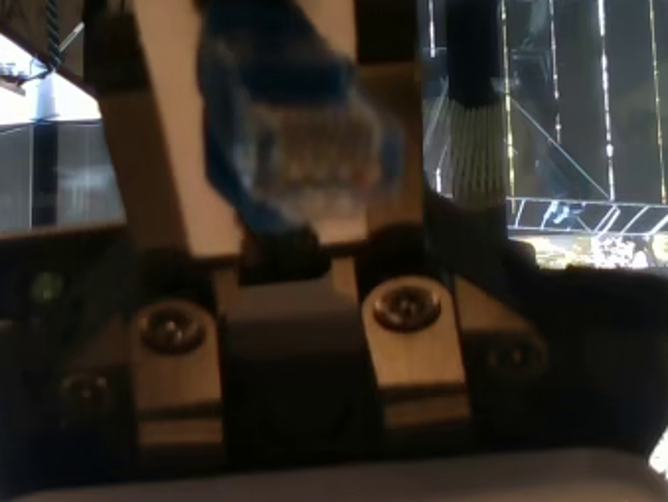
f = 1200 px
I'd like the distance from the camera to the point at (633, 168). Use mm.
3021 mm
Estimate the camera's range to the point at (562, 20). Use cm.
306.7 cm
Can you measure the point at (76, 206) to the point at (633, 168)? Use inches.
53.4 in
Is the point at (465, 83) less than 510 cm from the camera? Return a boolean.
True
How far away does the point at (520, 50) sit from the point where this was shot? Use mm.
3038 mm
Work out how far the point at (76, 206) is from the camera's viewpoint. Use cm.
276.1 cm
